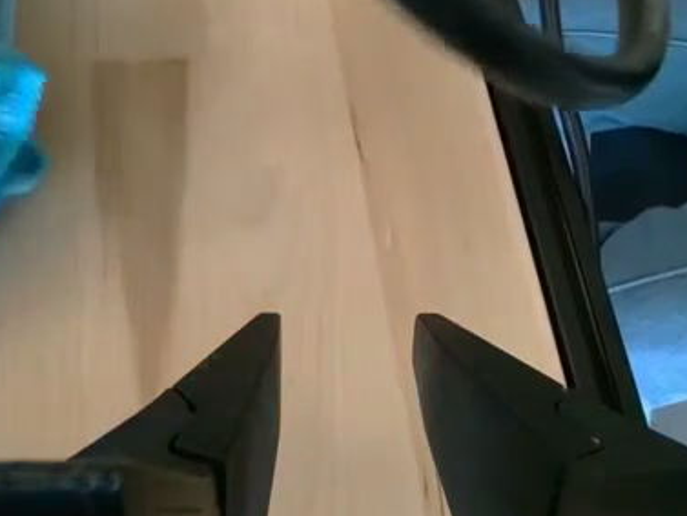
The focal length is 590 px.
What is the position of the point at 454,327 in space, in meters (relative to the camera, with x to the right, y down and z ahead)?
(0.018, 0.011, 0.100)

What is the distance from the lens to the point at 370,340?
174 millimetres

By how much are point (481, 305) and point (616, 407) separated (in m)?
0.049

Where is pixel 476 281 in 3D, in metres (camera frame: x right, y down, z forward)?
(0.041, 0.007, 0.186)

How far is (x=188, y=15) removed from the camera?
0.193 meters

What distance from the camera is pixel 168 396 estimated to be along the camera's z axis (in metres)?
0.071

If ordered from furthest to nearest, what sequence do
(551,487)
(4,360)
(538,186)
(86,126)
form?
(538,186) > (86,126) > (4,360) > (551,487)

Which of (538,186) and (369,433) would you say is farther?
(538,186)

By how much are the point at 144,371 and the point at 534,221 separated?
128mm

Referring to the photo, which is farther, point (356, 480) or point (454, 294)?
point (454, 294)

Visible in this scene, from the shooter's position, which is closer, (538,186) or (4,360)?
(4,360)

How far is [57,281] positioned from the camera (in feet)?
0.529

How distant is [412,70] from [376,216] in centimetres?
5.7

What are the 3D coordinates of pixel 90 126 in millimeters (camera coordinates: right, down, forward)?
(-78, -41, 176)

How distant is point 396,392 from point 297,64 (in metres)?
0.110

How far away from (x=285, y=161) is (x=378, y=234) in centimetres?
3.7

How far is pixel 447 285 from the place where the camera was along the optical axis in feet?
0.601

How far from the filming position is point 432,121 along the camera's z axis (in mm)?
199

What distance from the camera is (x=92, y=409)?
15.4 centimetres

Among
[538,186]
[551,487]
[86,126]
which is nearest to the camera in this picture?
[551,487]

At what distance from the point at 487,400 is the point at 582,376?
120 millimetres

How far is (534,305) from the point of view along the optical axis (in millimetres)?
187

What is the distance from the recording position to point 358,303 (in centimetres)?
17.6
